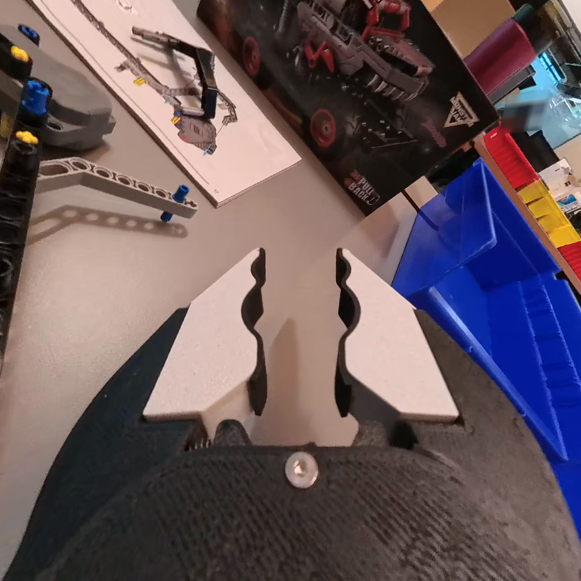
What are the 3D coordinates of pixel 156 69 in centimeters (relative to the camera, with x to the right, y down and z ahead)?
(-9.5, -15.9, 19.4)

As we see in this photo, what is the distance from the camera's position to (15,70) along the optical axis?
0.339ft

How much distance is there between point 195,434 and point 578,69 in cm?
750.0

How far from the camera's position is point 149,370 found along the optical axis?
74 millimetres

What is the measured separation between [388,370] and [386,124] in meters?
0.253

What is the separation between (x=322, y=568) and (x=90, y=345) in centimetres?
11.2

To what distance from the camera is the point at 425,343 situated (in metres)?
0.079

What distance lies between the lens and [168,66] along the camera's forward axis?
0.204 metres

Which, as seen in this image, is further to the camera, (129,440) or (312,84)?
(312,84)

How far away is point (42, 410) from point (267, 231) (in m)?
0.148

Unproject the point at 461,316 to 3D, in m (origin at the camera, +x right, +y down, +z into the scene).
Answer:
(0.223, 0.032, 0.354)

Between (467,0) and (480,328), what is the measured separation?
1.473 m

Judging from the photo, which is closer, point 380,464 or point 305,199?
point 380,464

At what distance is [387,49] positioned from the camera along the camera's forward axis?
0.213 meters

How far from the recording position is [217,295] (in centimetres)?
10.0

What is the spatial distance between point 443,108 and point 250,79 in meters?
0.187

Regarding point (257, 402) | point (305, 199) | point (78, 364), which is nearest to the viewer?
point (257, 402)

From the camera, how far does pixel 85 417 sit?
65 mm

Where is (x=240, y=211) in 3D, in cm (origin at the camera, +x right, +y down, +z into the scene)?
(-3.4, -5.6, 19.2)

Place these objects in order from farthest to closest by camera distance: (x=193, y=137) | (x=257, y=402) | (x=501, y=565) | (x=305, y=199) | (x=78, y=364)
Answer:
(x=305, y=199), (x=193, y=137), (x=78, y=364), (x=257, y=402), (x=501, y=565)

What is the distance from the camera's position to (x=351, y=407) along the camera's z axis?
3.07 inches

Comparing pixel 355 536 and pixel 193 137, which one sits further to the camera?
pixel 193 137

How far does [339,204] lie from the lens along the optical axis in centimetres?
28.2
